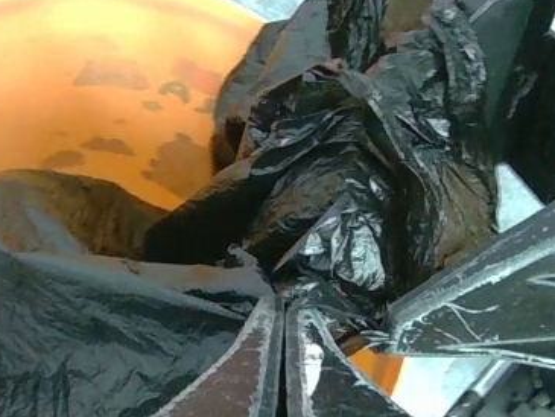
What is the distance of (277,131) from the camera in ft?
0.626

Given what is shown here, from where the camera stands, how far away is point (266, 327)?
4.71 inches

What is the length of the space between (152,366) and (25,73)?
0.578 ft

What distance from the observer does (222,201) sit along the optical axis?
7.78 inches

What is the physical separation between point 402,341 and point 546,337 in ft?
0.127

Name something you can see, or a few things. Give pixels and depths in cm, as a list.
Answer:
- bag (353, 180): 17.6 cm
- bin (19, 60): 29.6 cm

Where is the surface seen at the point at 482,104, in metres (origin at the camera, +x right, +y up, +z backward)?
(0.063, 0.032, -0.201)

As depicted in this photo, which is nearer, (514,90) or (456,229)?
(456,229)

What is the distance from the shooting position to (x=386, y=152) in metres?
0.177

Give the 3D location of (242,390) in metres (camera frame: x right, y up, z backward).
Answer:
(-0.005, -0.025, -0.090)

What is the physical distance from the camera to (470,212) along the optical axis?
17.8 cm

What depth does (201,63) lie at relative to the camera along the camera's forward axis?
329mm

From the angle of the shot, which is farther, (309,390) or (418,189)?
(418,189)

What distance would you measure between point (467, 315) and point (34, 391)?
5.48 inches

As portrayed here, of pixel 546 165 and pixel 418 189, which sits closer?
pixel 418 189

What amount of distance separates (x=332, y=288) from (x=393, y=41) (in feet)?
0.279

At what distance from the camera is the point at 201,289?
0.594 feet

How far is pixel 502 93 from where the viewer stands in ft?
0.703
